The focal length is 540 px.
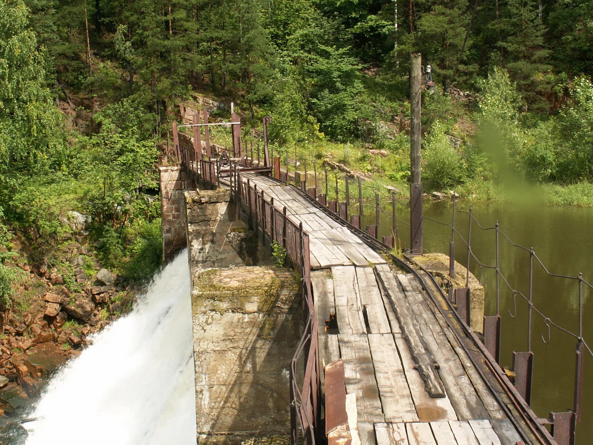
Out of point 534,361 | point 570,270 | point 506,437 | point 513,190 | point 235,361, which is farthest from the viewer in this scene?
point 513,190

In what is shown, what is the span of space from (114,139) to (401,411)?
75.3 feet

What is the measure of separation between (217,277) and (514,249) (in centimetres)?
1477

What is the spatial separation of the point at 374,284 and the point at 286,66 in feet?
104

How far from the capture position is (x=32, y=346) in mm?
16828

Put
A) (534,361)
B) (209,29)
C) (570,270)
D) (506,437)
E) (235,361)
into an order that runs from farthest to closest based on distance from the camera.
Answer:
(209,29) → (570,270) → (534,361) → (235,361) → (506,437)

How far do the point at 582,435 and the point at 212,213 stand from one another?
9.13 metres

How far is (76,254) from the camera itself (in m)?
21.0

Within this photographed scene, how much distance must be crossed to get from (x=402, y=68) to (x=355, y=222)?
85.1ft

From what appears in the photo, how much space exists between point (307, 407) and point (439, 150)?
26.7 metres

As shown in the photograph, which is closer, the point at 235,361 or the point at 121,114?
the point at 235,361

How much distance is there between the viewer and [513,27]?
34312 millimetres

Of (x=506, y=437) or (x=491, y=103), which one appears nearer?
(x=506, y=437)

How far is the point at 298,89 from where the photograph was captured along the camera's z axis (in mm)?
35094

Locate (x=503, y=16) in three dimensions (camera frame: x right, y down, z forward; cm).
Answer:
(1362, -1357, 3553)

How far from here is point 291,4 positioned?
42594 mm

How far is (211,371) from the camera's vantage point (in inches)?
292

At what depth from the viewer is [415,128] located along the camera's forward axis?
9438 millimetres

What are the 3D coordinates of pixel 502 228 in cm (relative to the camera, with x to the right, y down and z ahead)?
(812, 25, 2131)

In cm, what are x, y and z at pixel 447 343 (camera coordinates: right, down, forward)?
(160, 128, 570)

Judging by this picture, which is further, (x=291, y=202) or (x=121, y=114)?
(x=121, y=114)

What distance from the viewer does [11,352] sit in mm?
16266

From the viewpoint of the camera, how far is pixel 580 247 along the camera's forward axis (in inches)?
737
